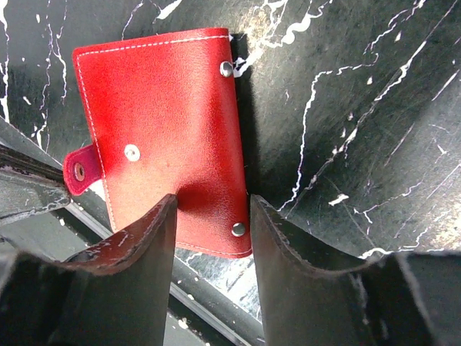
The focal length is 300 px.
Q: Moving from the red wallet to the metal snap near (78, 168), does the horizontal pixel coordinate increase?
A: no
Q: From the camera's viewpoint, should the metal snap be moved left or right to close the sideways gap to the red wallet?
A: right
